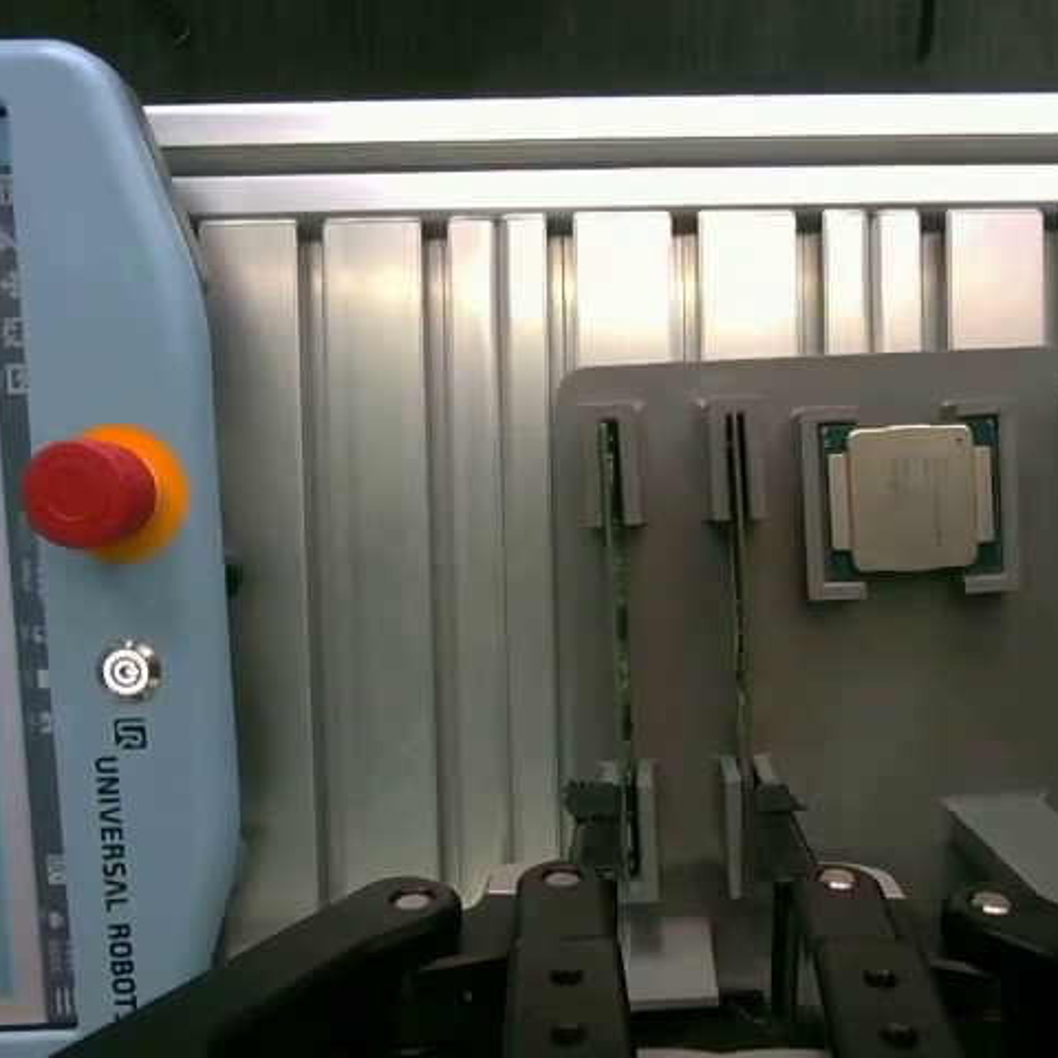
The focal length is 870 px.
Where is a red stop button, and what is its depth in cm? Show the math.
Position in the image: (87, 490)
Endpoints: (89, 439), (89, 549)
Size in the image = 549 - 439 = 110 px
Actual size: about 2.8 cm
Depth = focal length * actual size / size in the image = 870 * 2.8 / 110 = 22.1 cm
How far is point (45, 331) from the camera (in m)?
0.235
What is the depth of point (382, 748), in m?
0.280
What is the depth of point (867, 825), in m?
0.274
